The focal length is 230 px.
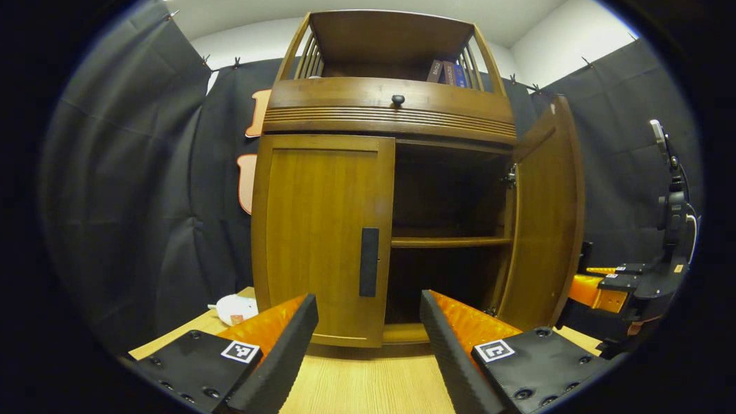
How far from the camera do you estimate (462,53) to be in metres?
0.593

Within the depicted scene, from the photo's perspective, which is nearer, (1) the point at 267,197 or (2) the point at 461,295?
(1) the point at 267,197

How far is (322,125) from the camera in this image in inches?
16.10

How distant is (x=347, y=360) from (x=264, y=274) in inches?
15.25

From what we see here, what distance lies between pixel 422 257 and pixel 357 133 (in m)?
0.583

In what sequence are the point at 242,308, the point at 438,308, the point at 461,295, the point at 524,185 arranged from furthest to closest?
the point at 461,295
the point at 242,308
the point at 524,185
the point at 438,308

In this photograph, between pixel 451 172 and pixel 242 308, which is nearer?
pixel 242 308

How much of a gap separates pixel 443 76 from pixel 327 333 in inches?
36.26

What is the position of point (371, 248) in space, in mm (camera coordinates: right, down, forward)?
(6, 81, 378)

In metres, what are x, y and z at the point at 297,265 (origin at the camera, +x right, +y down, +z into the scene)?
(-0.141, 0.133, 0.416)

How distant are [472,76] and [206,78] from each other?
4.502ft

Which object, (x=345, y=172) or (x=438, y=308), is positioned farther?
(x=345, y=172)

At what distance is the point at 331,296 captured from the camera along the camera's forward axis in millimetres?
421

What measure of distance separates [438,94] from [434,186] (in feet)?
1.362

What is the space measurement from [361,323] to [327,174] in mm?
367

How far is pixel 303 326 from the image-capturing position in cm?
11.3

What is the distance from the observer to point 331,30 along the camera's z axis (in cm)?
56.0

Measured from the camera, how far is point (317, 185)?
41.1 cm

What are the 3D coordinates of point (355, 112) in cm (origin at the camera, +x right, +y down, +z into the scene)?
(-2.5, -21.7, 41.0)

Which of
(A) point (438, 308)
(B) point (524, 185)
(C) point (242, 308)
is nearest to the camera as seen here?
(A) point (438, 308)

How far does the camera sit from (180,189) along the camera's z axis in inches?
30.46

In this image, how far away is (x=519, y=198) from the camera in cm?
38.6

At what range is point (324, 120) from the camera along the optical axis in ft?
1.344
